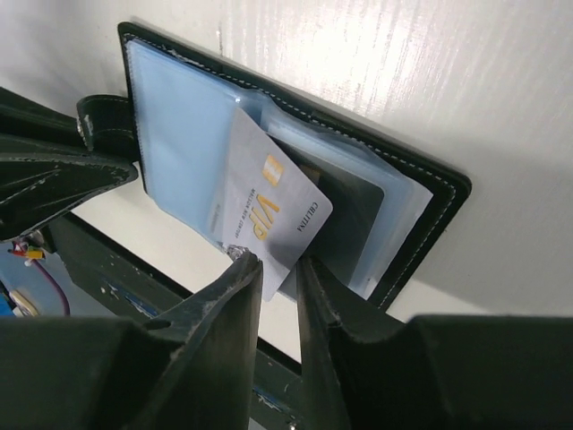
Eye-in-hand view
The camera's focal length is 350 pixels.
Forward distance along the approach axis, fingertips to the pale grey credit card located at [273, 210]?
0.3 in.
